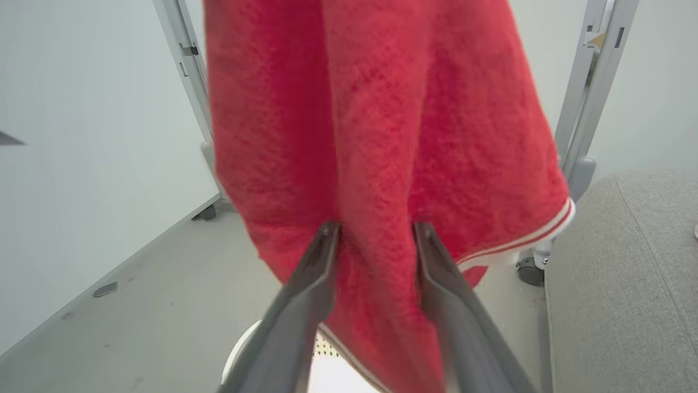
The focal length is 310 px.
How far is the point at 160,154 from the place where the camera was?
0.807m

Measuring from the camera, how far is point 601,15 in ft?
1.721

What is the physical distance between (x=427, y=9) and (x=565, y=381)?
0.441 meters

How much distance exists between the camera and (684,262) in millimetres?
256

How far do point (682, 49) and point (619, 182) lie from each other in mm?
343

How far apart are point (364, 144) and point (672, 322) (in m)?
0.321

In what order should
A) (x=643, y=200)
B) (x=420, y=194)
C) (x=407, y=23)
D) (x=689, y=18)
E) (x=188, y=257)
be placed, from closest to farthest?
(x=407, y=23) → (x=420, y=194) → (x=643, y=200) → (x=689, y=18) → (x=188, y=257)

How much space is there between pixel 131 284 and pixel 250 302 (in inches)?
14.38

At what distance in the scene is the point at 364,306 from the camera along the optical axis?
0.113m

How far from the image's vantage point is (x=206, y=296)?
29.35 inches

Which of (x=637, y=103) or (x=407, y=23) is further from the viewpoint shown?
(x=637, y=103)

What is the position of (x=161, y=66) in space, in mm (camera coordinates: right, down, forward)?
(-464, -322, 770)

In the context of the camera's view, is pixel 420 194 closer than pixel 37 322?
Yes

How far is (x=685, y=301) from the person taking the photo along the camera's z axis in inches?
9.07

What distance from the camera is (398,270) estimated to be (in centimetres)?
9.9

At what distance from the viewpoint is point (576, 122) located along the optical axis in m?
0.627

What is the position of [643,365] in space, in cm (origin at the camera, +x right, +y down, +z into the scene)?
(24.4, 14.0, 22.5)

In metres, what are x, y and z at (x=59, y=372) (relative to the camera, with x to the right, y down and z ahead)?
(-0.600, 0.365, 0.614)

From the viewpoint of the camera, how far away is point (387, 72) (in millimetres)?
87

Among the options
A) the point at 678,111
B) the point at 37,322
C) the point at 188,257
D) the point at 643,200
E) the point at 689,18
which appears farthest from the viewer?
the point at 188,257

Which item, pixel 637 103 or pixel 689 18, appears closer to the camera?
pixel 689 18

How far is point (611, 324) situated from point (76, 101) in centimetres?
94.4

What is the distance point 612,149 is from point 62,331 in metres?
1.319
